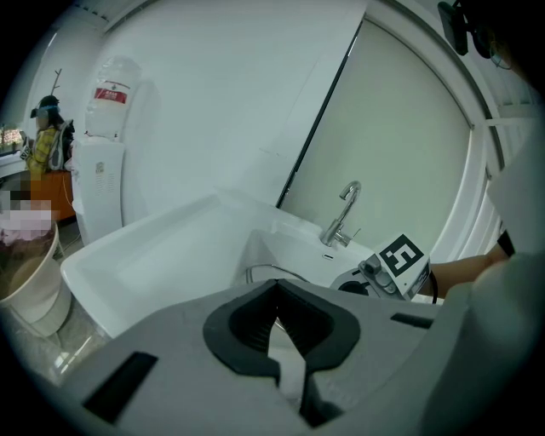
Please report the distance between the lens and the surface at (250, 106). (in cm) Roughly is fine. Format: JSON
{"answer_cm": 41}

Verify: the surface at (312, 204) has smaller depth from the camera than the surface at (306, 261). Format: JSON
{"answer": false}

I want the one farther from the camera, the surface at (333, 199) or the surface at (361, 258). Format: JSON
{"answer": "surface at (333, 199)"}

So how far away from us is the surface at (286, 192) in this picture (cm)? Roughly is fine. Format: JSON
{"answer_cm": 65}

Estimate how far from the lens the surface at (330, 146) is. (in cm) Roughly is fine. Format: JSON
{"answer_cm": 58}

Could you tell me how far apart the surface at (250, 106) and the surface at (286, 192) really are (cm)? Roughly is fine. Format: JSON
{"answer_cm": 42}

